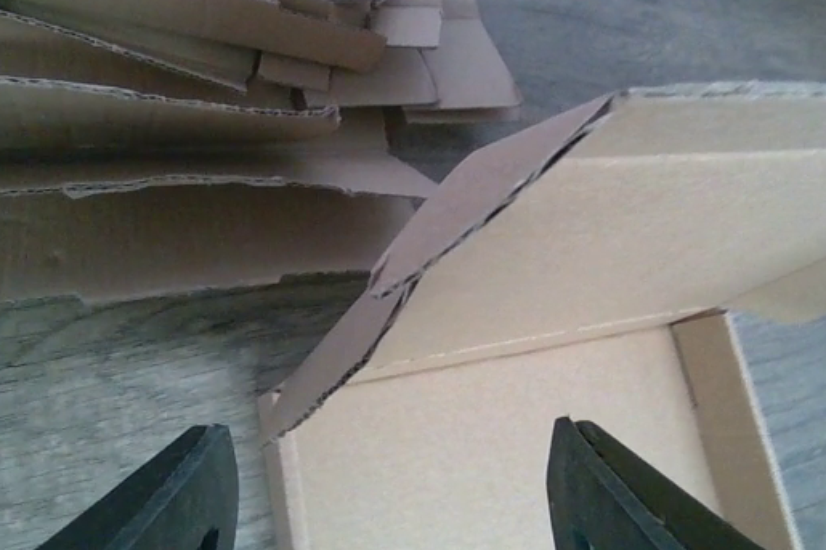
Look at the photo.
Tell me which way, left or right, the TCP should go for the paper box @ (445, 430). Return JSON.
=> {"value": "right"}
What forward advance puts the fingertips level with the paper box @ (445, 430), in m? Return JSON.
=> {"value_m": 0.116}
